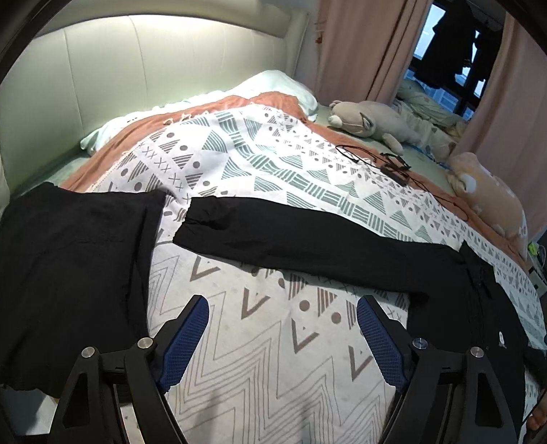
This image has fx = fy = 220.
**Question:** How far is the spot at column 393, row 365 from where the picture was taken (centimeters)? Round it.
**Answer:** About 6 cm.

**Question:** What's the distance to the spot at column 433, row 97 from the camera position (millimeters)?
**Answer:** About 1377 mm.

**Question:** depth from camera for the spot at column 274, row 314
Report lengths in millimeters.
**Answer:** About 240 mm.

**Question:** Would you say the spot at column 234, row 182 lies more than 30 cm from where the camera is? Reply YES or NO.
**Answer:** YES.

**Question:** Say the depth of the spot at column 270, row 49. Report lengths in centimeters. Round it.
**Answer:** About 98 cm.

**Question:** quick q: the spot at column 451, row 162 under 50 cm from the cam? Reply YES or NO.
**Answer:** NO.

